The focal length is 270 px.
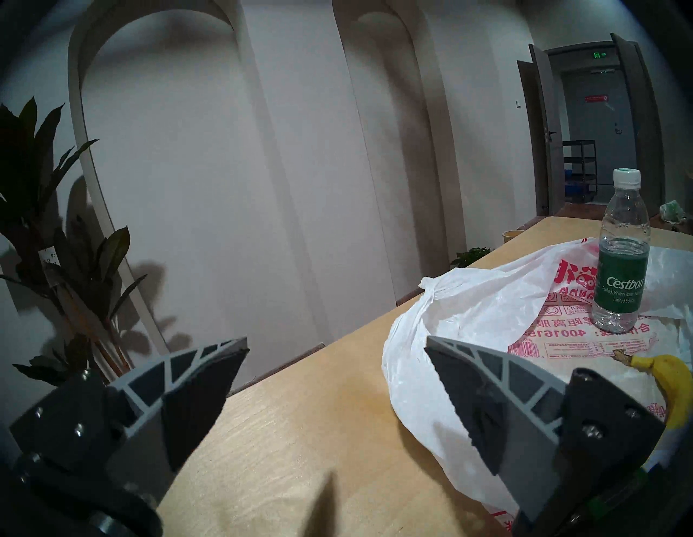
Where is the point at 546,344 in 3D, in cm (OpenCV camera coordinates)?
(23.8, 9.0, 27.3)

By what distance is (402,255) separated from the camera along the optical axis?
1975 millimetres

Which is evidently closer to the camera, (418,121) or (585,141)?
(418,121)

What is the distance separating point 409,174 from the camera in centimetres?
190.1

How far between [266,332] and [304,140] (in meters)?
1.06

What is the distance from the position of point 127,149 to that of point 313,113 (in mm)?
892

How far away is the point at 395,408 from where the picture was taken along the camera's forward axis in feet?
0.59

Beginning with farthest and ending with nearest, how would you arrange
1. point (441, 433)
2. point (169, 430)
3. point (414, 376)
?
point (414, 376), point (441, 433), point (169, 430)

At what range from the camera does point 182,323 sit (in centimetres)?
126.4

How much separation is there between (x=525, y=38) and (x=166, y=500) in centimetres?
510.5

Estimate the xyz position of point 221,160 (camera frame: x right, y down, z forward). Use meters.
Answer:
(-0.592, -0.524, 1.241)

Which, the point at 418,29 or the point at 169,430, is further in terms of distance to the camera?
the point at 418,29

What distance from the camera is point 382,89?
167.5 cm

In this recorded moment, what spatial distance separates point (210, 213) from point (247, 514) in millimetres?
1305

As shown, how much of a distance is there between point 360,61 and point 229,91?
2.937 ft

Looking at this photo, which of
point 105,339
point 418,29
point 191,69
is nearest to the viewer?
point 105,339

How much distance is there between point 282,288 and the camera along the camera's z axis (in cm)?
150.5

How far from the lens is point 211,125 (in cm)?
119.2

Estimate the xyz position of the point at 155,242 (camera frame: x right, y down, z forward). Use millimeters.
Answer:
(-870, -112, 1152)

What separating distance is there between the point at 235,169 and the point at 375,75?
1.16m

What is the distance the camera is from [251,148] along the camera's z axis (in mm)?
1306

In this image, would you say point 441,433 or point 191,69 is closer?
point 441,433

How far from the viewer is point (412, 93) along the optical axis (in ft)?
5.96
